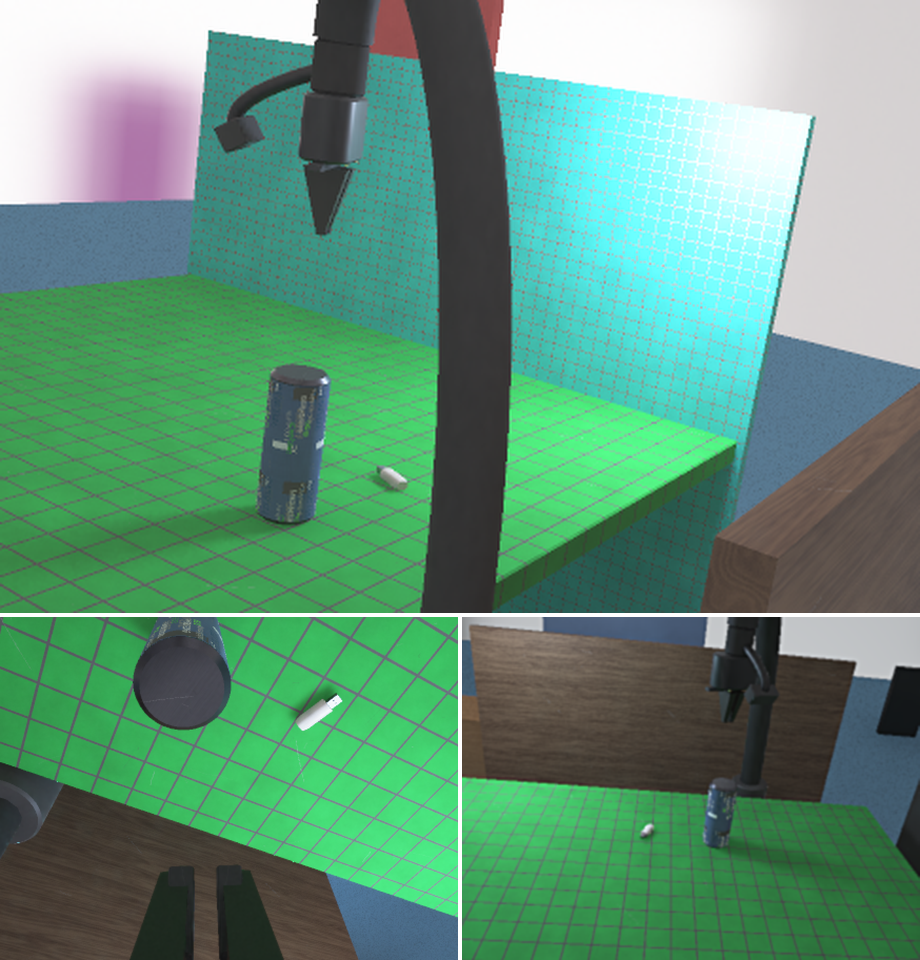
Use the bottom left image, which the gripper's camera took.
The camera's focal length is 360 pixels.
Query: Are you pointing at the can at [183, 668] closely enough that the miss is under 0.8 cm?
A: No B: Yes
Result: A
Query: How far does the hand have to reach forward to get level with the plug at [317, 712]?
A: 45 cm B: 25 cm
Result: B
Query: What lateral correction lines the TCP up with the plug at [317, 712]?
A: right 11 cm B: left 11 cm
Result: A
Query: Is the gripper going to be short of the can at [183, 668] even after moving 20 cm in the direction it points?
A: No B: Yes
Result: A
